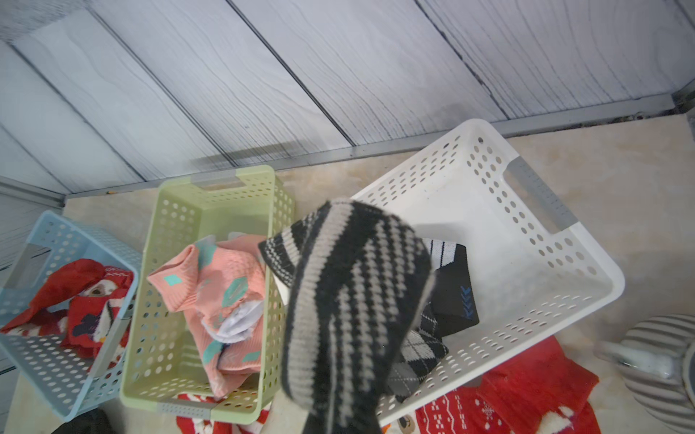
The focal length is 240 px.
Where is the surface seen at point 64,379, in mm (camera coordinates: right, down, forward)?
(-434, 214, 377)

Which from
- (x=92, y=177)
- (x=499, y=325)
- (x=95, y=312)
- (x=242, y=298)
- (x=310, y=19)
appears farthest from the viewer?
(x=92, y=177)

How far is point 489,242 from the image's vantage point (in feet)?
1.034

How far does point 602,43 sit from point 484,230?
0.201 m

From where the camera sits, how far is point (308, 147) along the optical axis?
421 mm

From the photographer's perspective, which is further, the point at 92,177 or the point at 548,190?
the point at 92,177

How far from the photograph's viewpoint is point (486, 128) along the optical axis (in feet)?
0.877

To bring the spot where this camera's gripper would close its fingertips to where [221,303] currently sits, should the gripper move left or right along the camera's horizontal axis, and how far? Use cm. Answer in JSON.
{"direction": "left", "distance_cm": 15.2}

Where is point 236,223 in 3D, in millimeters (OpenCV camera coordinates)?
(-188, -12, 429)

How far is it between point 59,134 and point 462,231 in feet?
2.087

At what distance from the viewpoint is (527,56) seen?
25.6 centimetres

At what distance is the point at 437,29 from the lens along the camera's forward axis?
0.780 ft

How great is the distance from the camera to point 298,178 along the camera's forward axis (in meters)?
0.417

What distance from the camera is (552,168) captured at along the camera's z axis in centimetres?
31.7

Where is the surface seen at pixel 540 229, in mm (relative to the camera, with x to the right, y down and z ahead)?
(220, -1, 271)

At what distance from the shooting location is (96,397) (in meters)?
0.347

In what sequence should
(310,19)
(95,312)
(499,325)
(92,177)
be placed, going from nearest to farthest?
1. (310,19)
2. (499,325)
3. (95,312)
4. (92,177)

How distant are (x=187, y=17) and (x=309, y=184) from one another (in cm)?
23.1

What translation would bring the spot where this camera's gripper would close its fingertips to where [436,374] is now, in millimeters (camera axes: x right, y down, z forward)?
(98, 91, 162)

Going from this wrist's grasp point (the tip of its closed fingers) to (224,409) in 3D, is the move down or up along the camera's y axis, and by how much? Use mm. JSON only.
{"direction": "down", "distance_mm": 141}

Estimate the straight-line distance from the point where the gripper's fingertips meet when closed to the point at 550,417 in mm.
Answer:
268

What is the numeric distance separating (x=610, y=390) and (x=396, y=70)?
396 millimetres

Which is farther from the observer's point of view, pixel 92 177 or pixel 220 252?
pixel 92 177

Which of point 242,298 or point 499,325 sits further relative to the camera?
point 242,298

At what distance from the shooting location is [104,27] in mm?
258

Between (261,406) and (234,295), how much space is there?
125 millimetres

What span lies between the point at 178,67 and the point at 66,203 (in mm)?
513
